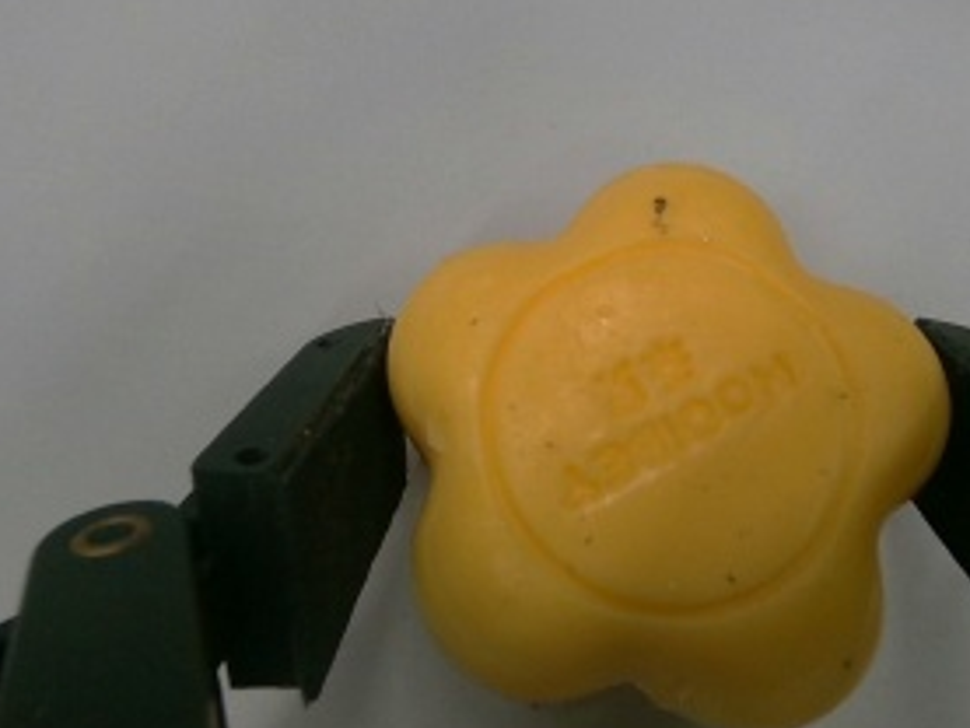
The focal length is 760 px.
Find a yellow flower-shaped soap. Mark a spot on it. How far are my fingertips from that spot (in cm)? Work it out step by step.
Where the fingertips would meet: pixel (635, 376), depth ≈ 11.4 cm
Yellow flower-shaped soap: pixel (670, 404), depth ≈ 6.7 cm
Ahead = object depth - fingertip depth = 6.7 - 11.4 = -4.7 cm
Right of the fingertips ≈ -0.1 cm
Down from the fingertips ≈ -0.1 cm
Straight-line distance = √(ahead² + right² + down²) = √((-4.7)² + (-0.1)² + (-0.1)²) = 4.7 cm
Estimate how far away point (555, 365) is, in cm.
6.9
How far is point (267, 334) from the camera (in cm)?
11.8
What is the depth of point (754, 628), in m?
0.065
